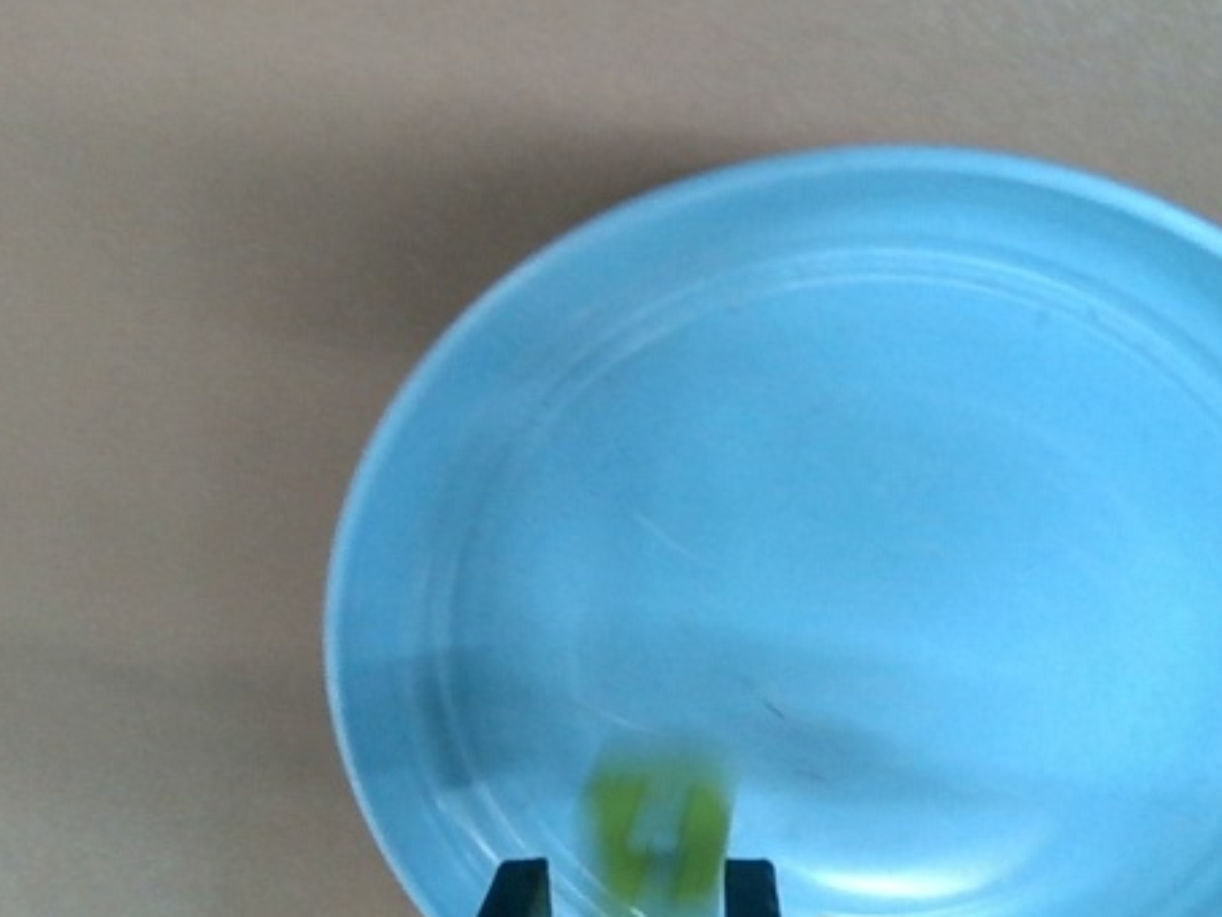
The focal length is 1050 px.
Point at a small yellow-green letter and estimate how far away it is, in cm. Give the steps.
Position in the image: (652, 829)
Edge pixels: (590, 825), (728, 825)
Span in pixels = 728 - 590 = 138 px
Real span ≈ 2.9 cm
Depth = focal length * real span / span in pixels = 1050 * 2.9 / 138 = 22.1 cm
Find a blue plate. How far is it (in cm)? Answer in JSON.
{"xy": [969, 561], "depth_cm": 18.9}
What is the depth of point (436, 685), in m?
0.205
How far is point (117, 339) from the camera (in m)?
0.201
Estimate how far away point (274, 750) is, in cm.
23.4
